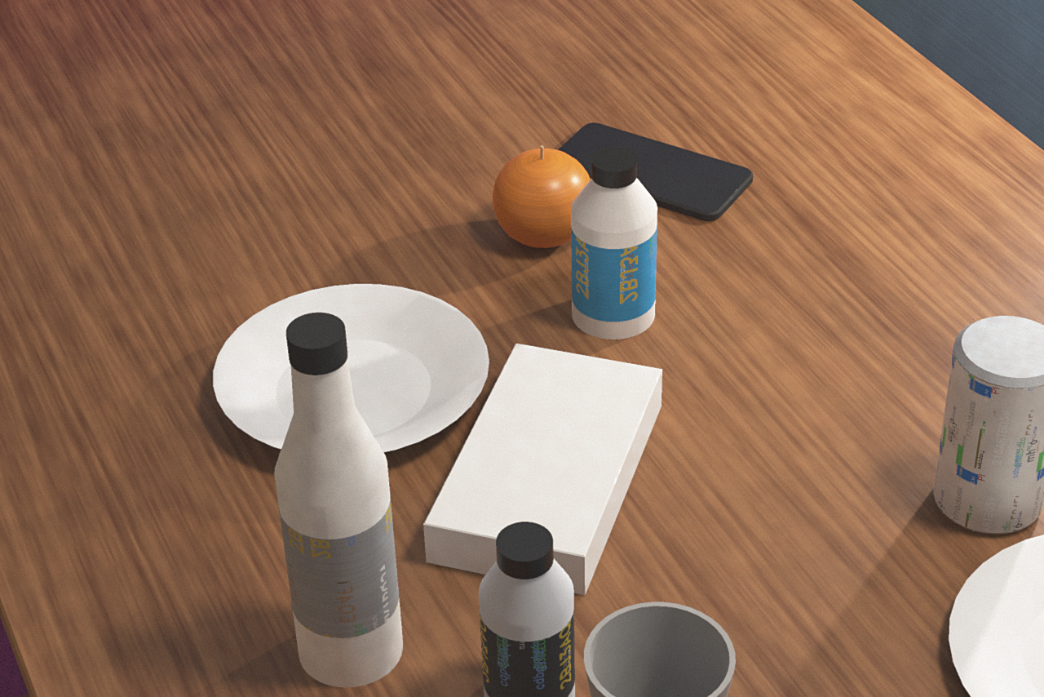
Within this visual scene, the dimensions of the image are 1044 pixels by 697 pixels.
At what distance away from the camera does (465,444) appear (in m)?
1.235

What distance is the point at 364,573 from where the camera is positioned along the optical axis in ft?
3.523

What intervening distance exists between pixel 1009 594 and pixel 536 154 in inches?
18.79

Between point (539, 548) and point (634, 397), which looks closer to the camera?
point (539, 548)

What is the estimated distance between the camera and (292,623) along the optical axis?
116.4 cm

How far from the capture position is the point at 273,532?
1.224 meters

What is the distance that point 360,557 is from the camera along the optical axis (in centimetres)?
106.6

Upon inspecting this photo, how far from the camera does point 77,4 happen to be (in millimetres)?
1760

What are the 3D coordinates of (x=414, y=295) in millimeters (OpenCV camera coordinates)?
(-74, -37, 1375)

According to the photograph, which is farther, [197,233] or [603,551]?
[197,233]

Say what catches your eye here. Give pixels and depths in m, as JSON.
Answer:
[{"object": "can", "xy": [993, 428], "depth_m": 1.153}]

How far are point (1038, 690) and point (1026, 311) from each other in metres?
0.355

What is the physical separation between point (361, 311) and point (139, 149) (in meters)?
0.302

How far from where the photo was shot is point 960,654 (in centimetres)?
111.3

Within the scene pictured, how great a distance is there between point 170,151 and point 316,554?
23.44 inches

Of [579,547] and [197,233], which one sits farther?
[197,233]

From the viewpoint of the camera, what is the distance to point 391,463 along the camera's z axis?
4.171 ft

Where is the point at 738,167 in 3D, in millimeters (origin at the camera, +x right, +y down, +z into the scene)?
(164, -137, 1515)
